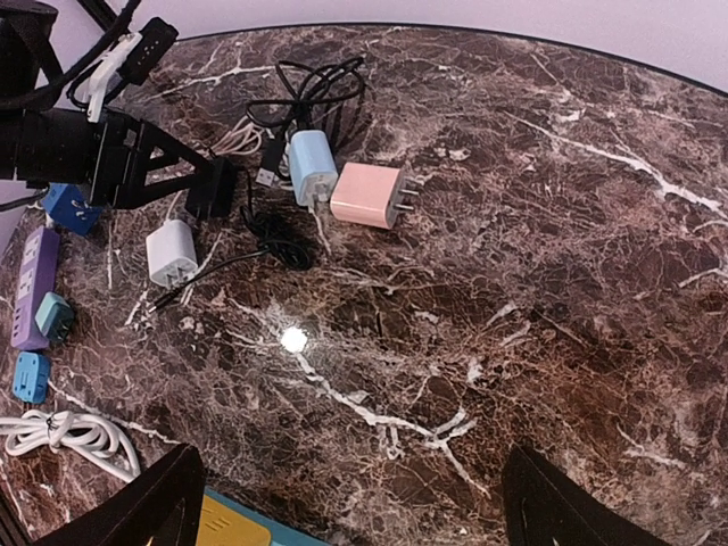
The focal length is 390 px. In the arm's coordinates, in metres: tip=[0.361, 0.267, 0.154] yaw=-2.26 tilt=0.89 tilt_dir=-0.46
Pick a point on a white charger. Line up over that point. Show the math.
White charger: pixel (171, 245)
Spot straight below the gripper: (417, 450)
Gap right in the picture ~ -0.190 m
Gap up in the picture ~ 0.154 m
Picture right, in the arm's axes = (cos(yaw), sin(yaw)) = (cos(-2.26), sin(-2.26)) = (-0.636, -0.772)
Picture up, in the arm's axes = (-sin(yaw), cos(yaw)) = (0.772, -0.636)
Move = gap right * picture right + gap up * picture up = -0.190 * (-0.636, -0.772) + 0.154 * (0.772, -0.636) = (0.240, 0.049) m
Goal = tip + move = (0.361, 0.267) + (0.240, 0.049) = (0.601, 0.316) m
Length of the move = sqrt(0.240**2 + 0.049**2) = 0.245 m
Lined up already (within 0.02 m)? 0.245 >= 0.02, so no
